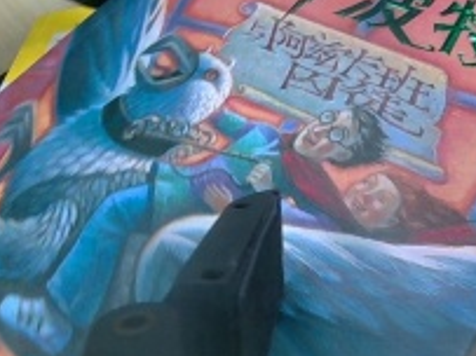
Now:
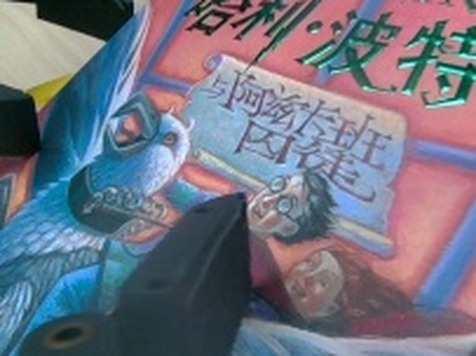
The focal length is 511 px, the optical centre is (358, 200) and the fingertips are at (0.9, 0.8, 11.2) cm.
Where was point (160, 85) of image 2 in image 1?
[193, 27]
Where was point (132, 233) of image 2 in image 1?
[181, 156]
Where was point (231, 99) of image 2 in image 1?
[272, 42]
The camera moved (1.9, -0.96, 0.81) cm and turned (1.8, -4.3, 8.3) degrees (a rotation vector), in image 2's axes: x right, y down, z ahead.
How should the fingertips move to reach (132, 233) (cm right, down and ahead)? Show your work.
In image 1: (181, 156)
Lens distortion: small
Without the rotation = (181, 156) rotated by (-1.8, 4.3, -8.3) degrees = (220, 196)
Shift in x = 220 − 132 = 88 px
Pixels from centre = 220 − 358 = -138 px
Depth = (focal length × move right − pixels from centre × move ahead) / shift = (511 × 1.9 − (-138) × 0.81) / 88 = (970.9 − (-111.78)) / 88 = 1082.68 / 88 = 12.3 cm
Right of the camera = (x − centre x) × depth / focal length = (132 − 358) × 12.3 / 511 = -5.4 cm
Down from the camera = (y − centre y) × depth / focal length = (233 − 200) × 12.3 / 511 = 0.8 cm
Offset = (right, down, depth) − fingertips = (-5.4, 0.8, 12.3) − (0.9, 0.8, 11.2) = (-6.3, 0.0, 1.1) cm
Between the fingers? no
